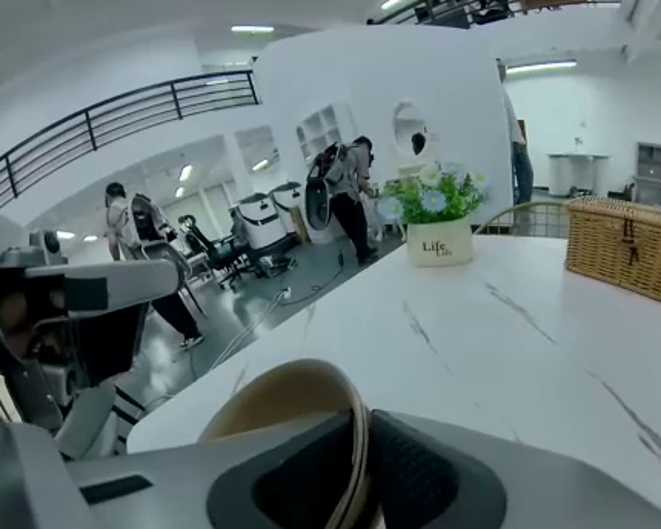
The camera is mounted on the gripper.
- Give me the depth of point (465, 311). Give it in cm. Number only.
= 24.6
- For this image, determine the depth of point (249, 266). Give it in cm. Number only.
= 355.7
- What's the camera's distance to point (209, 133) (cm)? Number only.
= 381.2
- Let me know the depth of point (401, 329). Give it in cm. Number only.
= 25.4
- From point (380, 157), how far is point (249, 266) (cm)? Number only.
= 242.9
